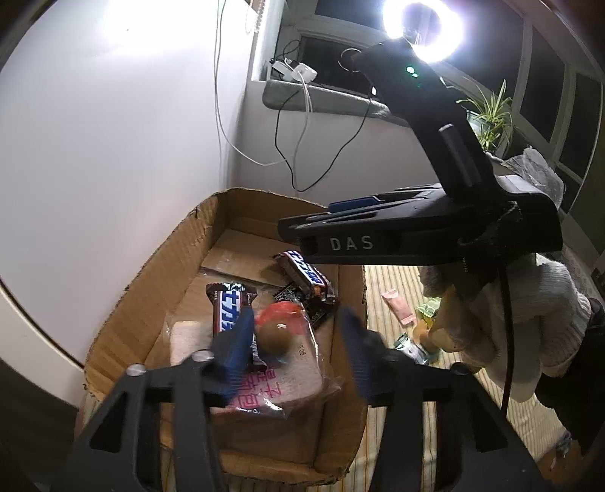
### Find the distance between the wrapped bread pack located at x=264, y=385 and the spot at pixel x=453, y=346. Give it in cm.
Approximately 12.0 centimeters

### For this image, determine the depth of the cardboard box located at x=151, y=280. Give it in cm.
Approximately 16.4 centimeters

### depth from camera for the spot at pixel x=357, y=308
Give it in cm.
Approximately 18.1 centimeters

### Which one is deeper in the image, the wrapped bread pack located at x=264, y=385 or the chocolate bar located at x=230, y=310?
The chocolate bar

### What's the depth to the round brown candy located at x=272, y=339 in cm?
Approximately 15.0 centimeters

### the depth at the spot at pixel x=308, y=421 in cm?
Approximately 14.5 centimeters

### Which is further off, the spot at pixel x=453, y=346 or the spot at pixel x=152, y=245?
The spot at pixel x=152, y=245

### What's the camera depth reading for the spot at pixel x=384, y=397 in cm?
Approximately 6.3 centimeters

